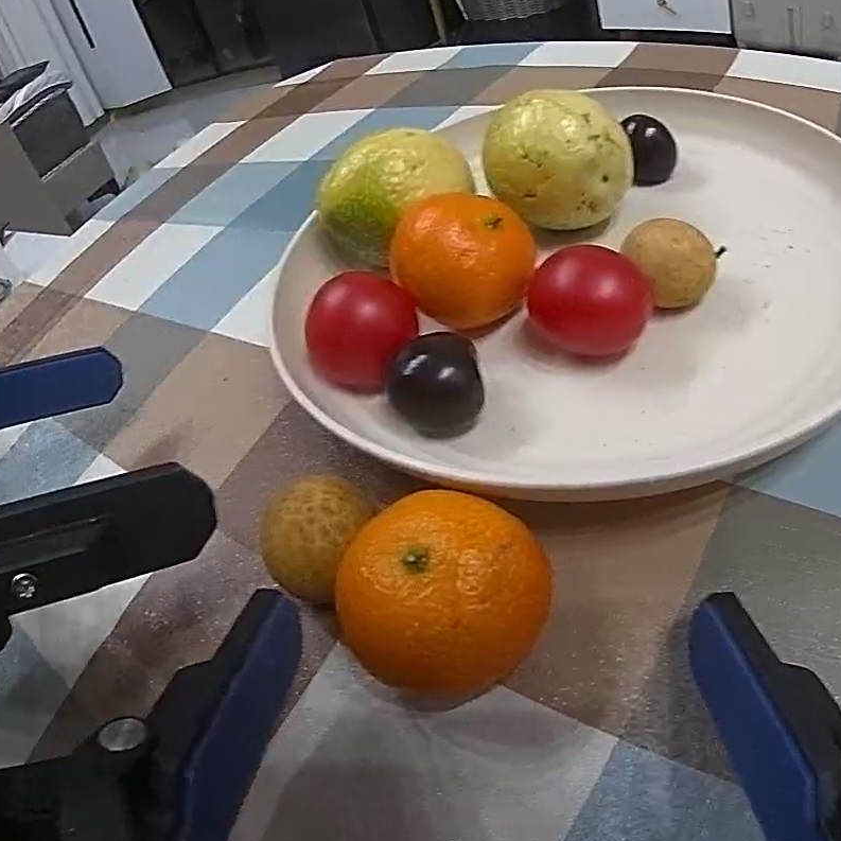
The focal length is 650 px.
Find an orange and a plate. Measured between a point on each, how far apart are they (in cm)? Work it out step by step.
Orange: pixel (441, 591), depth ≈ 11.6 cm
Plate: pixel (819, 294), depth ≈ 18.1 cm
Gap across the image ≈ 13.3 cm
Depth gap = 18.1 - 11.6 = 6.5 cm
Straight-line distance = √(gap across the image² + depth gap²) = √(13.3² + 6.5²) = 14.8 cm
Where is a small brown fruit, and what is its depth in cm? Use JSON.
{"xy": [671, 251], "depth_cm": 17.2}
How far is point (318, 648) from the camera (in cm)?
14.9
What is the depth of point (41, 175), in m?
1.35
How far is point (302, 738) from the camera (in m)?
0.13
